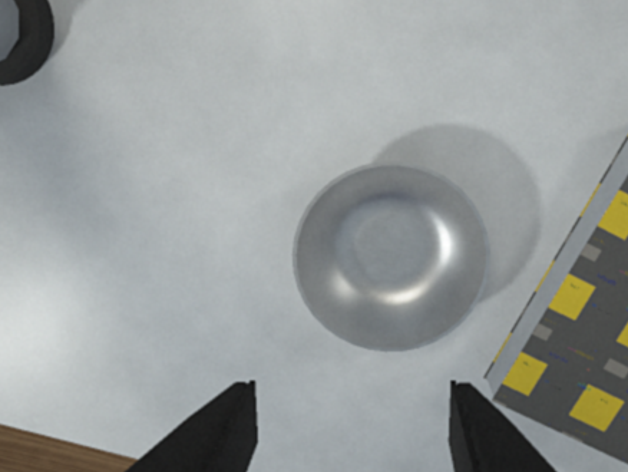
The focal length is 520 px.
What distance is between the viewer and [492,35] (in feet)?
1.175

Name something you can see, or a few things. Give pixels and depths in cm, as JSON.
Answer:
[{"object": "bowl", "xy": [390, 256], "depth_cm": 40.4}]

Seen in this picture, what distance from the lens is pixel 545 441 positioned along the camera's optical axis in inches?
16.88

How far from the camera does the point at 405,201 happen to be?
0.392 metres

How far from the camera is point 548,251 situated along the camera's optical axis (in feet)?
1.278

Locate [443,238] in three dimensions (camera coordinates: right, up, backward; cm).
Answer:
(10.1, -0.2, -39.2)

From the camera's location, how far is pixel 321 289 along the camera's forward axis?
39.9cm

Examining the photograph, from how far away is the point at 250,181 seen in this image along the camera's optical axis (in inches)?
16.11

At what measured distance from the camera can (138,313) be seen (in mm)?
448

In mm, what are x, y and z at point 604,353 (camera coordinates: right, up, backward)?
(219, -88, -367)

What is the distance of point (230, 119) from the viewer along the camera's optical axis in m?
0.400
